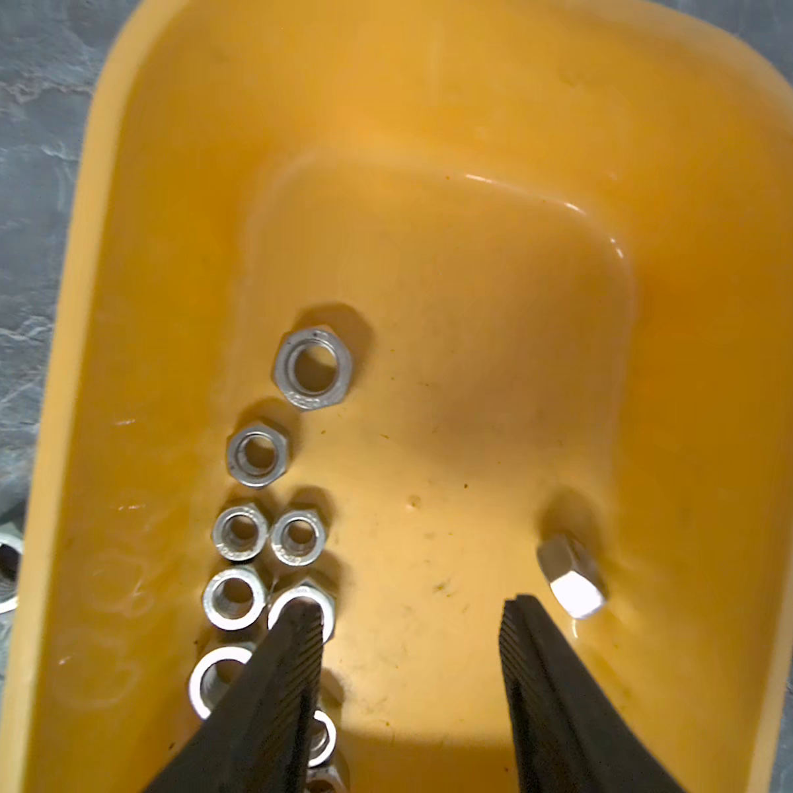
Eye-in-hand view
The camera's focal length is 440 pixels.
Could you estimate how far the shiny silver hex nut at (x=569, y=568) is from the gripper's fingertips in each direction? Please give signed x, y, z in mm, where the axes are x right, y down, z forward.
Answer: (51, 5, 52)
